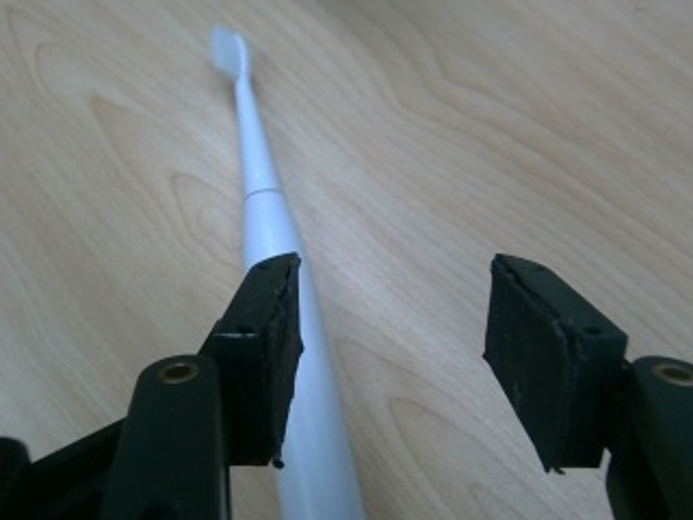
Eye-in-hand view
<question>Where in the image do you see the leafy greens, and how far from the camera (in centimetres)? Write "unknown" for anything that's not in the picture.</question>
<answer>unknown</answer>
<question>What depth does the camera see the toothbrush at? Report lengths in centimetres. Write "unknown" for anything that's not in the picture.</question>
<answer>17.3 cm</answer>
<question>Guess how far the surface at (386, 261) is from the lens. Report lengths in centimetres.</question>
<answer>18.3 cm</answer>
